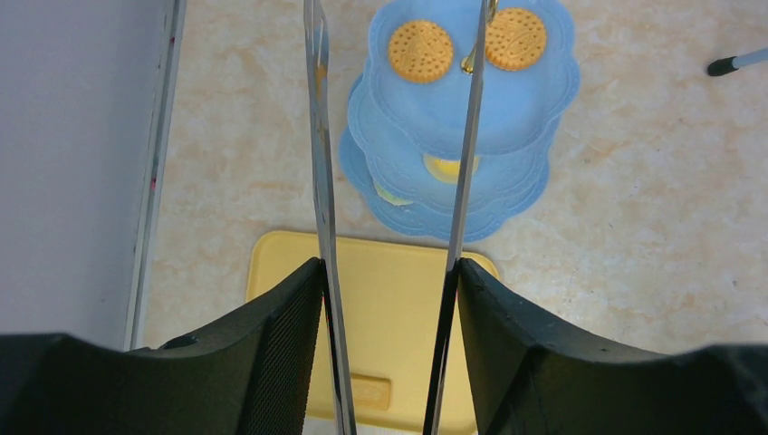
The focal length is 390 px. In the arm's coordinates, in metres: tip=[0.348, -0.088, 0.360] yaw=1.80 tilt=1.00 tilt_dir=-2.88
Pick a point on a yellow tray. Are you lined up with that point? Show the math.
Yellow tray: pixel (390, 274)
Where the gripper would land if lowered vertically: (405, 267)
Gap right in the image: about -0.018 m
Gap up in the image: about -0.007 m
Image right, in the arm's axes = (cos(yaw), sin(yaw)) = (cos(1.80), sin(1.80)) = (-0.227, 0.974)
Image up, in the arm's axes = (-sin(yaw), cos(yaw)) = (-0.974, -0.227)
Move = gap right * image right + gap up * image up = -0.018 * (-0.227, 0.974) + (-0.007) * (-0.974, -0.227) = (0.011, -0.016) m
New position = tip + move = (0.348, -0.088) + (0.011, -0.016) = (0.359, -0.104) m
Length of the move = sqrt(0.011^2 + (-0.016)^2) = 0.019 m
Lined up (within 0.02 m)? 0.019 < 0.02, so yes
